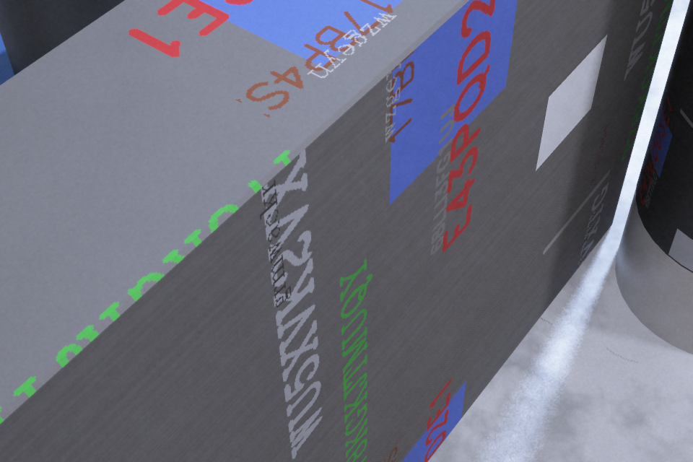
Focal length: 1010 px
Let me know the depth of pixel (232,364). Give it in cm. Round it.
18 cm.
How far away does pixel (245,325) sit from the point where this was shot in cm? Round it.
18 cm.
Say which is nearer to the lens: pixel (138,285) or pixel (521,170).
Pixel (138,285).
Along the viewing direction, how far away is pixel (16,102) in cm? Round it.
18 cm.
